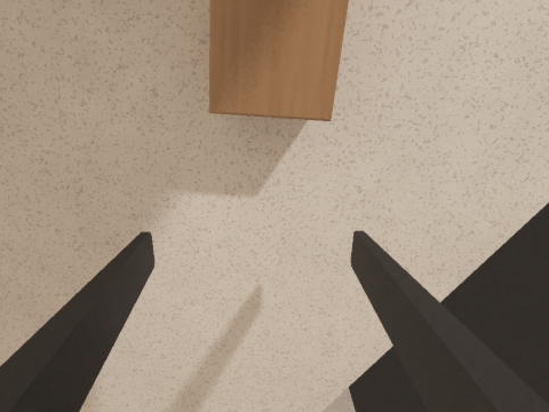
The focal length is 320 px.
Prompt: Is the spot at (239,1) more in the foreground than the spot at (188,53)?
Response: Yes

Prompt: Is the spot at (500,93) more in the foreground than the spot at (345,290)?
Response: Yes

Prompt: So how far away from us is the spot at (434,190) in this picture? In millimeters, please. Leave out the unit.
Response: 158

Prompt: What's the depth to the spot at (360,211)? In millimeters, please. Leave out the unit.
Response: 160

